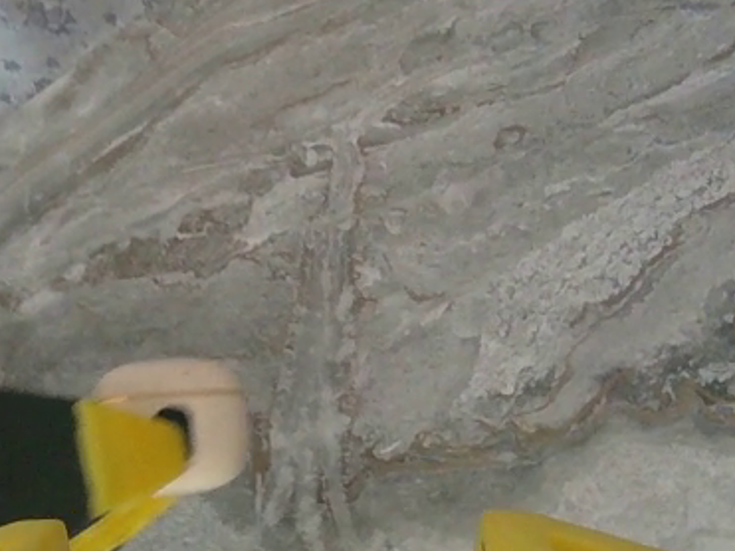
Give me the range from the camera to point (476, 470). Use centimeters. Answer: 29.5 cm
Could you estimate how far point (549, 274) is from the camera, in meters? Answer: 0.314 m
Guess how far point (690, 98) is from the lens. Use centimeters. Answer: 31.8 cm
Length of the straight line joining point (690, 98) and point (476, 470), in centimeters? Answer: 16.7 cm
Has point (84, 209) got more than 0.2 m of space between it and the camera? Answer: yes
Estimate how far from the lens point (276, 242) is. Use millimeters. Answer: 386 mm
